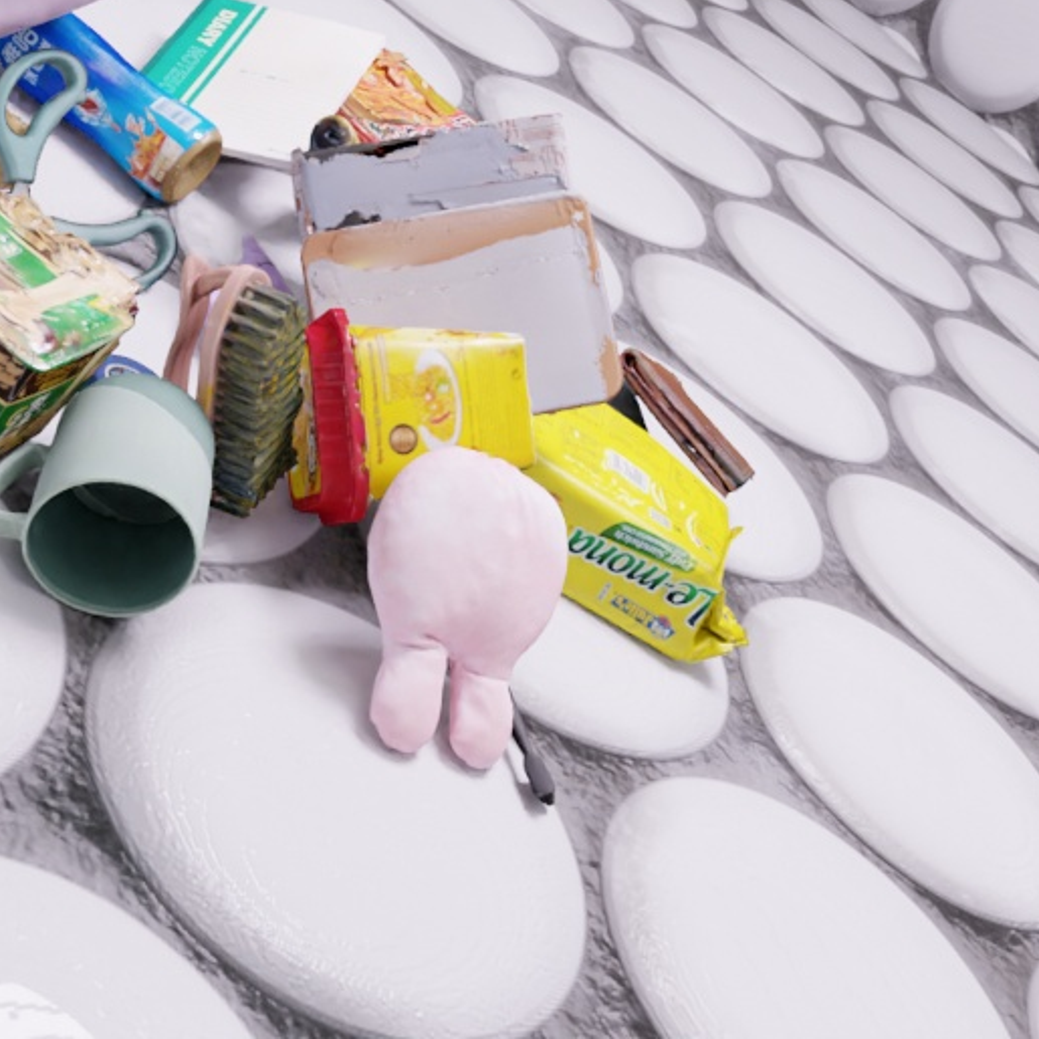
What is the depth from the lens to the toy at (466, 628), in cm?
95.9
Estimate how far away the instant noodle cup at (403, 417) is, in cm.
103.2
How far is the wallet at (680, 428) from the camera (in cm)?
130.3
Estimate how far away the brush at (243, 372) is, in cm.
97.6
